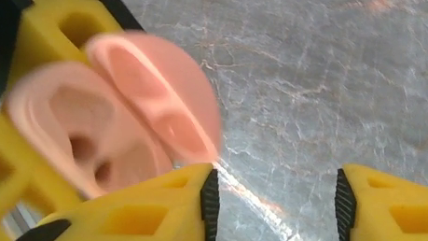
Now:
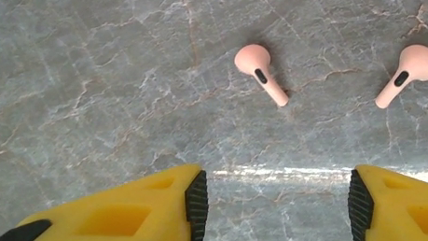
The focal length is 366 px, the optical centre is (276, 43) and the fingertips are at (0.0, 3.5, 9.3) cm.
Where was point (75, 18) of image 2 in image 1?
[359, 48]
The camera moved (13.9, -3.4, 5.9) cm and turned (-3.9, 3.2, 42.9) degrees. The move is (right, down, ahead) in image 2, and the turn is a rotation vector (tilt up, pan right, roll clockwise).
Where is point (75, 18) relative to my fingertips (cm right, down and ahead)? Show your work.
Match in image 1: (359, 48)
Lens distortion: small
Without the rotation = (359, 48) rotated by (3.9, -3.2, -42.9) degrees = (313, -25)
Parallax in x = 313 - 75 = 238 px
Pixels from centre = 313 - 276 = 37 px
Depth = (focal length * move right - pixels from centre * move ahead) / parallax = (366 * 13.9 - 37 * 5.9) / 238 = (5087.4 - 218.3) / 238 = 4869.1 / 238 = 20.5 cm
Right of the camera = (x - centre x) * depth / focal length = (75 - 276) * 20.5 / 366 = -11.3 cm
Down from the camera = (y - centre y) * depth / focal length = (18 - 43) * 20.5 / 366 = -1.4 cm
Offset = (right, down, depth) - fingertips = (-11.3, -1.4, 20.5) - (0.0, 3.5, 9.3) = (-11.3, -4.9, 11.2) cm
If I closed now, would that point be between the fingertips? no
